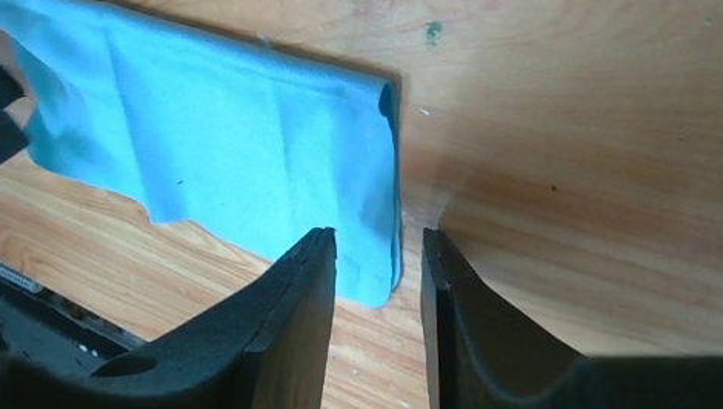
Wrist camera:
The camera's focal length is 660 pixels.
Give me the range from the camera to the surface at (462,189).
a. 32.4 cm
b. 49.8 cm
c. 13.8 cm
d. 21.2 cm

c

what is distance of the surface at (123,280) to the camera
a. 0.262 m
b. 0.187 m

a

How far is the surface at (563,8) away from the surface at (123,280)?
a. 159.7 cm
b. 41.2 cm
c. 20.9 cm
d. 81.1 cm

c

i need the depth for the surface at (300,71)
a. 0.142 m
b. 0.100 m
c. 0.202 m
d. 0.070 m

a

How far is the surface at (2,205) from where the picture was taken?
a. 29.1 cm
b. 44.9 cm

a

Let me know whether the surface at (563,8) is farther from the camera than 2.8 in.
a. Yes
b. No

a

